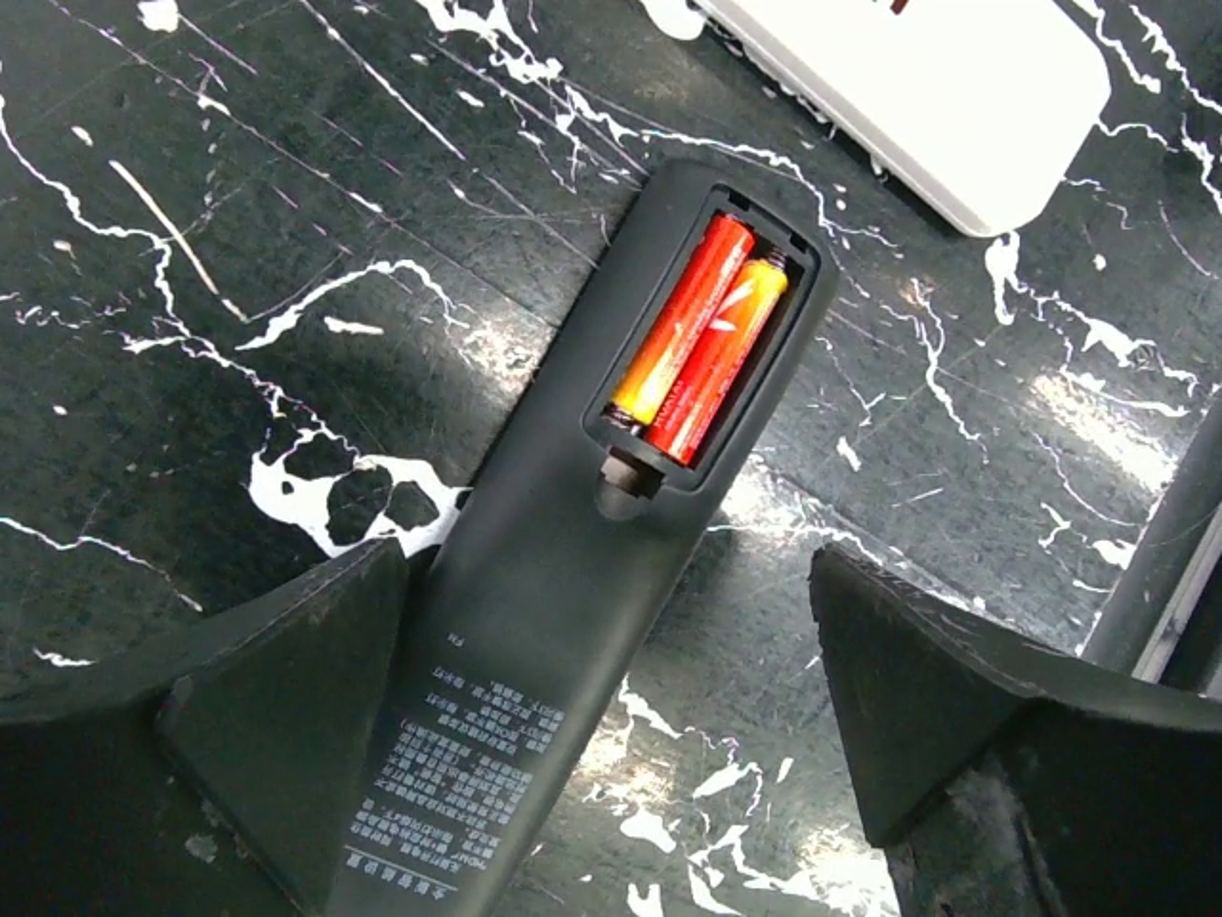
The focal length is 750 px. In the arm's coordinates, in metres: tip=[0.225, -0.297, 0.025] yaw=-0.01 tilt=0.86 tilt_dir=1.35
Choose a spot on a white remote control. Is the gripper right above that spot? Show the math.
White remote control: at (974, 96)
Where the gripper would land: (604, 562)
Error right in the image ≈ 0.078 m
Error up in the image ≈ 0.100 m
Image right, in the arm's axes = (cos(yaw), sin(yaw)) = (cos(-0.01), sin(-0.01)) = (1.000, -0.010)
Image up, in the arm's axes = (-sin(yaw), cos(yaw)) = (0.010, 1.000)
Move = error right × image right + error up × image up = 0.078 × (1.000, -0.010) + 0.100 × (0.010, 1.000) = (0.079, 0.099) m
New position = tip + move = (0.225, -0.297) + (0.079, 0.099) = (0.304, -0.198) m
Length of the move = √(0.079² + 0.099²) = 0.127 m
Lined up (within 0.02 m)? 0.127 ≥ 0.02, so no
